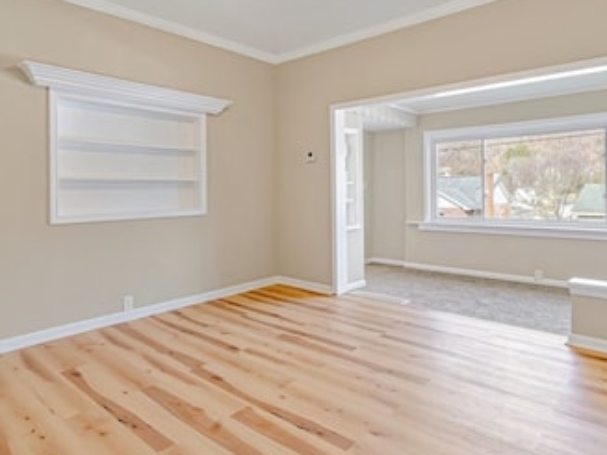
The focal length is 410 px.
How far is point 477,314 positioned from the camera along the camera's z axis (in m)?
3.99

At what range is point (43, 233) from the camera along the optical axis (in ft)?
10.7

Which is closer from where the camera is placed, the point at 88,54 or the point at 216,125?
the point at 88,54

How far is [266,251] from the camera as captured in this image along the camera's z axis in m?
5.04

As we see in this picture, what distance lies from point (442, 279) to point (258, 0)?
413 cm

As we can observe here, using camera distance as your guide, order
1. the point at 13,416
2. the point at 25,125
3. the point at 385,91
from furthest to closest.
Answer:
the point at 385,91 → the point at 25,125 → the point at 13,416

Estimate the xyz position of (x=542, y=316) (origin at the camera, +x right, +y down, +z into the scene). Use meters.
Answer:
(2.27, 0.81, 3.92)

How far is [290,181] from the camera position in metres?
4.94

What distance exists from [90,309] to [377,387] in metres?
2.48

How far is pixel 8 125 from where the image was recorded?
3.03 metres

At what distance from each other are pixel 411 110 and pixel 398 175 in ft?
3.56

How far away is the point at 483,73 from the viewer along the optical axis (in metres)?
3.33

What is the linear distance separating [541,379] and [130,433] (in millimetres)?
2385

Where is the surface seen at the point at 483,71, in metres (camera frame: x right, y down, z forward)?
(1.53, -1.34, 3.34)

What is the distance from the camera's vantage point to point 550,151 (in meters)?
5.43

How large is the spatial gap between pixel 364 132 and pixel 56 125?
475 cm

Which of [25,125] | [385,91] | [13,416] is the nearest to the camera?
[13,416]

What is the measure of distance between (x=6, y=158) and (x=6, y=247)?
0.66 m

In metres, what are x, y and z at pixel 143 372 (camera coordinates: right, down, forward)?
(-1.04, 0.92, 2.81)

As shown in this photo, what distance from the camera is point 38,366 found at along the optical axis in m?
2.90

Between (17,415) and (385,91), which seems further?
(385,91)

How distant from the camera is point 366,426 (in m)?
2.18

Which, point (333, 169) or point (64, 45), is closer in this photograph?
point (64, 45)
